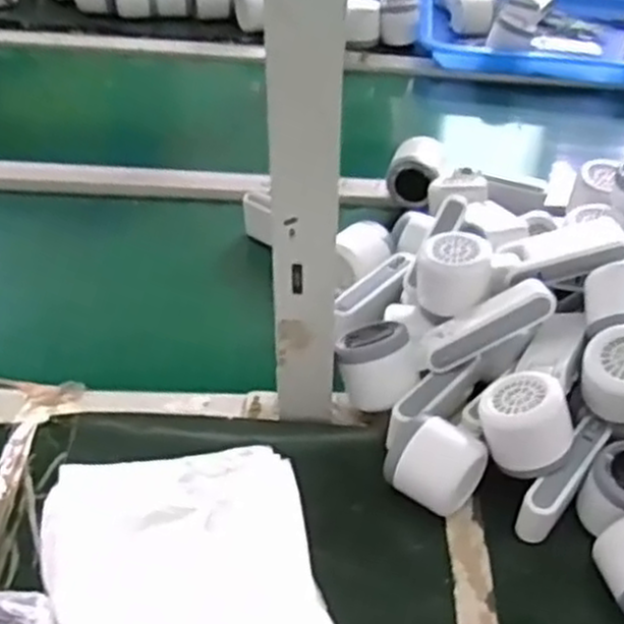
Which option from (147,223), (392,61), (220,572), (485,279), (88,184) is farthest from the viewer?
(147,223)

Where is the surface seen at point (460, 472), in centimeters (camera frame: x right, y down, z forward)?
(9.9, 10.7, 50.7)

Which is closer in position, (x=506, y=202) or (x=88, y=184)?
(x=506, y=202)

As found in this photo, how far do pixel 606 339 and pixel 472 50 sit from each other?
2.335 feet

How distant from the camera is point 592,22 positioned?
4.245ft

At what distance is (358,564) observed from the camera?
509 mm

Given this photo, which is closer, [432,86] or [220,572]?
[220,572]

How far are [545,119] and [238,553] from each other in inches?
35.64

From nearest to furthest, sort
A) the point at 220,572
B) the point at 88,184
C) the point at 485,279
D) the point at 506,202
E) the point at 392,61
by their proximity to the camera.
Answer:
1. the point at 220,572
2. the point at 485,279
3. the point at 506,202
4. the point at 88,184
5. the point at 392,61

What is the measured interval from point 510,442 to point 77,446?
305mm

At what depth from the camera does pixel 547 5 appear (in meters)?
1.255

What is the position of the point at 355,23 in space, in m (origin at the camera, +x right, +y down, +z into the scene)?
(0.066, -0.395, 1.165)

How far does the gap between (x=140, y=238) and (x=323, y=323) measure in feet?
4.634

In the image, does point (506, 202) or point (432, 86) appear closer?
point (506, 202)

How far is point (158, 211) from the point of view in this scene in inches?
72.38

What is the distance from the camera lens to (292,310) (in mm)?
530

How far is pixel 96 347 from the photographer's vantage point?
2.077 meters

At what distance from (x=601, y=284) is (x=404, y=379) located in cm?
16.4

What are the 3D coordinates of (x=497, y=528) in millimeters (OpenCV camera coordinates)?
(132, 154, 535)

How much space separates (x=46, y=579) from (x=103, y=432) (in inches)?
5.72

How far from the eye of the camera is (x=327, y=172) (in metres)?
0.476

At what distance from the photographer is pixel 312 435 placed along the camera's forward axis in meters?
0.586

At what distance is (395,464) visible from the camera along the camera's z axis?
52.7cm
